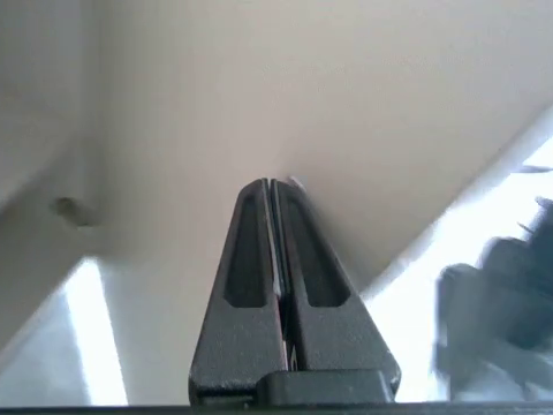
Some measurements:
Camera distance of the spot at pixel column 100, row 173?
(A) 516 mm (B) 756 mm
Answer: (A) 516 mm
Is the spot at pixel column 37, row 194 more distant from the camera than 300 mm?
(A) Yes (B) No
Answer: (A) Yes
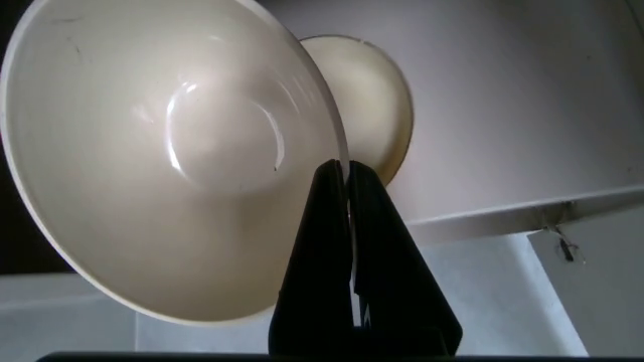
Camera distance of the spot at pixel column 529, row 88?
(A) 140 mm (B) 381 mm (C) 231 mm
Answer: (C) 231 mm
Is the spot at pixel column 579, row 261 more distant from the camera than 500 mm?
(A) Yes (B) No
Answer: (B) No
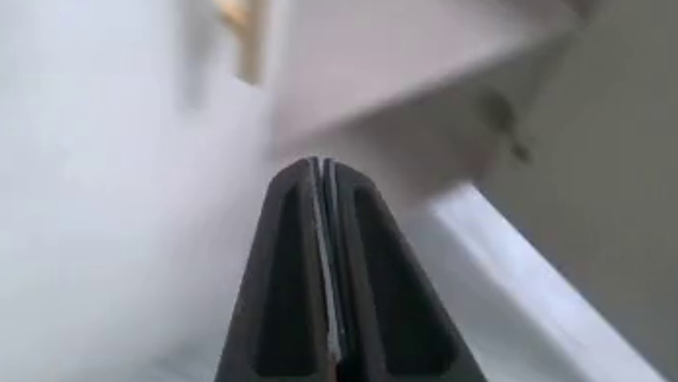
Camera distance of the spot at pixel column 499, row 221?
(A) 1056 mm (B) 640 mm (C) 388 mm
Answer: (A) 1056 mm
Is the spot at pixel column 55, row 305 more distant from the camera than 240 mm?
(A) Yes (B) No
Answer: (A) Yes
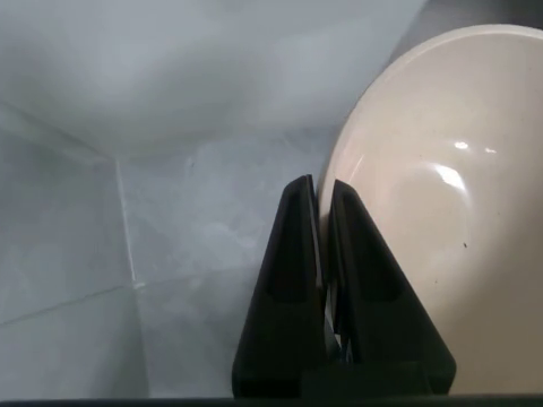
Camera distance of the spot at pixel column 281, row 164?
(A) 412 mm (B) 1314 mm (C) 2346 mm (D) 736 mm
Answer: (D) 736 mm
Is the spot at pixel column 387, row 25 more distant from the camera than 800 mm?
(A) Yes (B) No
Answer: (B) No
